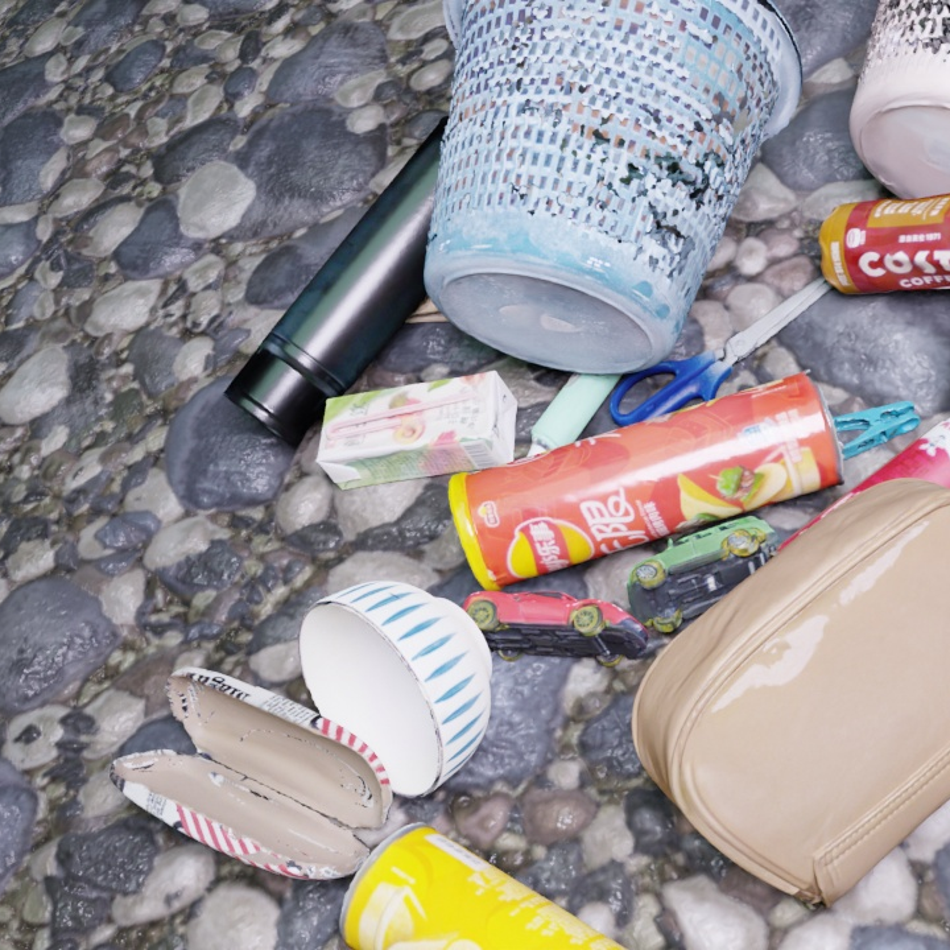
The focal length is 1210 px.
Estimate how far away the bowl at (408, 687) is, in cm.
65.4
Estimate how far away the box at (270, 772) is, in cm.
66.2
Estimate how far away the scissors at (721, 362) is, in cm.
77.8
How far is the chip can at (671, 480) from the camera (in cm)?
69.1
